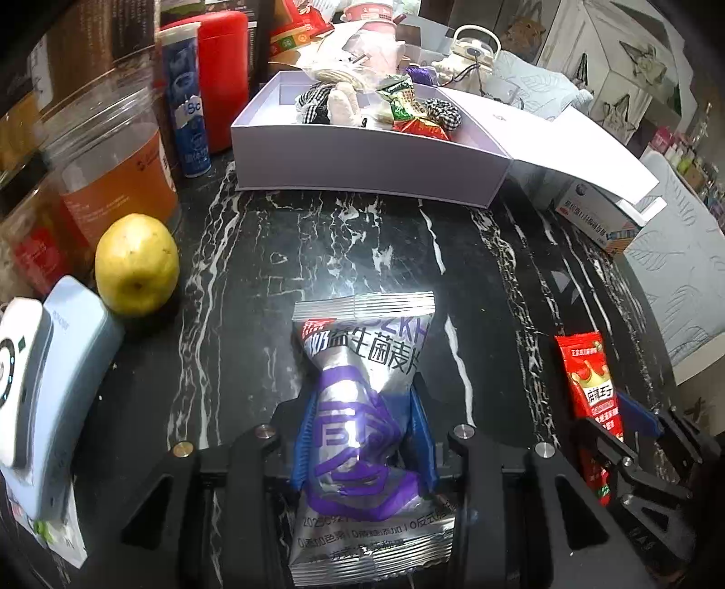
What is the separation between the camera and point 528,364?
152 mm

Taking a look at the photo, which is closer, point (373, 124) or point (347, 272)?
point (347, 272)

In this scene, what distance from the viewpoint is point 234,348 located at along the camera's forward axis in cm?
13.2

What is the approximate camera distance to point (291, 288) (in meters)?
0.155

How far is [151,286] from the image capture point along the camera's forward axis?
0.356 ft

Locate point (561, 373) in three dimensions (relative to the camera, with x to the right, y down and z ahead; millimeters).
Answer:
(139, 46, 152)

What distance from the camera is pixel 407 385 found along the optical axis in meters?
0.101

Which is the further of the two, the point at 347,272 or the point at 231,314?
the point at 347,272

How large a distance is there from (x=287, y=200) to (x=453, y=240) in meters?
0.129

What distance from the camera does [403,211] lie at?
8.14 inches

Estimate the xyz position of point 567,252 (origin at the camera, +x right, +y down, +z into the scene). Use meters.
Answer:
(0.216, -0.056, 0.228)

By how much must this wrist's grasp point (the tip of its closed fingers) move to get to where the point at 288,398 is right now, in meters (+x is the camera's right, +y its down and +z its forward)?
(-0.034, 0.009, -0.007)

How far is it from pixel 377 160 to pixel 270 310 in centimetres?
13.2

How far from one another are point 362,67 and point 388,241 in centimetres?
29.4

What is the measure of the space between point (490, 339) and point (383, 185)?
14.0cm

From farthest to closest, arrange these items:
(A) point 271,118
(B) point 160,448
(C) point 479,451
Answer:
(A) point 271,118 → (B) point 160,448 → (C) point 479,451

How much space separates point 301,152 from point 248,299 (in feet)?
0.364

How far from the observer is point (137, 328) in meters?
0.125

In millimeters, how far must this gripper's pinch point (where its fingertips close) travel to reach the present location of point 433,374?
40

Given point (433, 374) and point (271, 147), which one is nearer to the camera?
point (433, 374)

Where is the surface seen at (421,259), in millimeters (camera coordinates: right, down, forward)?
(41, -31, 183)

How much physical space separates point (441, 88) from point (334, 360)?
400 mm

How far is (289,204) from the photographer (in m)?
0.193

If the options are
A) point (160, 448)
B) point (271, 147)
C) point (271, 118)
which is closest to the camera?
point (160, 448)

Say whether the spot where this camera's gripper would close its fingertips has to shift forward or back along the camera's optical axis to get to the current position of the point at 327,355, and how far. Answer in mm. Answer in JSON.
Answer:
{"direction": "back", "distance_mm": 31}

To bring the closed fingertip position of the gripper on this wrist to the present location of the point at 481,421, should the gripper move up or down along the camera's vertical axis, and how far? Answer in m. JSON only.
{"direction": "down", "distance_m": 0.027}

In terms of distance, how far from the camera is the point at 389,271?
0.173m
